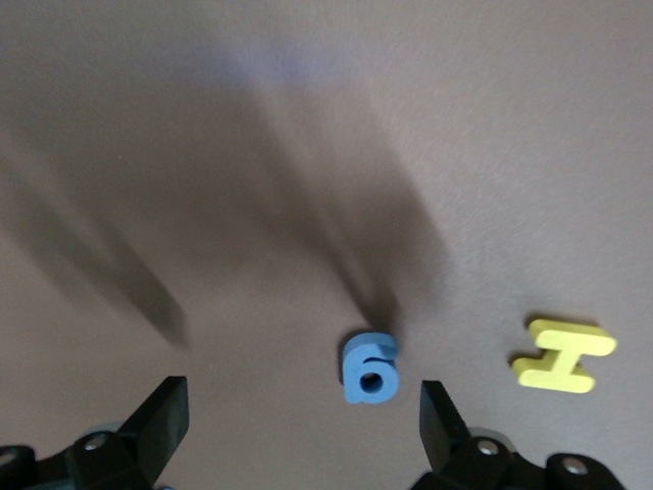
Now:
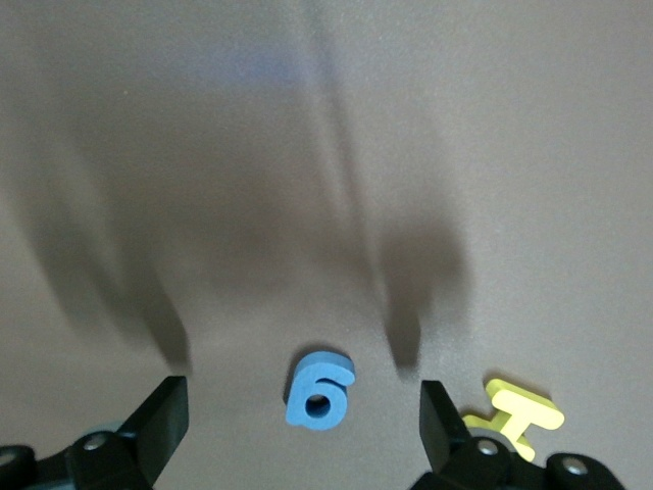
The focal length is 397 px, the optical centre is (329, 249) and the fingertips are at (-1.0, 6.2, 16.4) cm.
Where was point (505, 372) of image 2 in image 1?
[545, 311]
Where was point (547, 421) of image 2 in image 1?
[598, 348]
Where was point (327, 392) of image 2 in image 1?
[376, 369]
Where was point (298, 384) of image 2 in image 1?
[348, 368]
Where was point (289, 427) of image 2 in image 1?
[350, 405]
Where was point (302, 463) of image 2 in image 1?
[374, 433]
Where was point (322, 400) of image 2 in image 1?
[374, 377]
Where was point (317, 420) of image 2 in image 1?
[374, 394]
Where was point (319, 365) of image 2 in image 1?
[362, 348]
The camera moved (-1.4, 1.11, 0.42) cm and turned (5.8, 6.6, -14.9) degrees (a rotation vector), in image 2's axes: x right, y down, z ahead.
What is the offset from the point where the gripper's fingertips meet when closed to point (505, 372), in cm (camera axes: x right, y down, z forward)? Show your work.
Match in image 1: (545, 311)
Lens distortion: small
Corrected for the turn = (545, 311) rotated by (-5.8, -6.6, 14.9) degrees = (467, 395)
Shift in x = 467 - 505 = -38 px
Pixels from centre = 467 - 329 = 138 px
Depth = (focal length * move right - pixels from centre * move ahead) / shift = (397 * (-1.4) - 138 * 0.42) / (-38) = (-555.8 - 57.96) / (-38) = -613.76 / (-38) = 16.2 cm
Right of the camera = (x - centre x) * depth / focal length = (505 - 329) * 16.2 / 397 = 7.2 cm
Down from the camera = (y - centre y) * depth / focal length = (372 - 249) * 16.2 / 397 = 5.0 cm
Offset = (right, down, depth) - fingertips = (7.2, 5.0, 16.2) - (-1.0, 6.2, 16.4) = (8.2, -1.2, -0.2) cm
Between the fingers? no
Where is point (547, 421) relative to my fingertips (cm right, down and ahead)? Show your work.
Match in image 1: (598, 348)
Lens distortion: small
Corrected for the turn = (598, 348) rotated by (-5.8, -6.6, 14.9) degrees = (507, 443)
Shift in x = 507 - 547 = -40 px
Pixels from centre = 507 - 329 = 178 px
Depth = (focal length * move right - pixels from centre * move ahead) / shift = (397 * (-1.4) - 178 * 0.42) / (-40) = (-555.8 - 74.76) / (-40) = -630.56 / (-40) = 15.8 cm
Right of the camera = (x - centre x) * depth / focal length = (547 - 329) * 15.8 / 397 = 8.7 cm
Down from the camera = (y - centre y) * depth / focal length = (421 - 249) * 15.8 / 397 = 6.8 cm
Offset = (right, down, depth) - fingertips = (8.7, 6.8, 15.8) - (-1.0, 6.2, 16.4) = (9.7, 0.6, -0.6) cm
Between the fingers? no
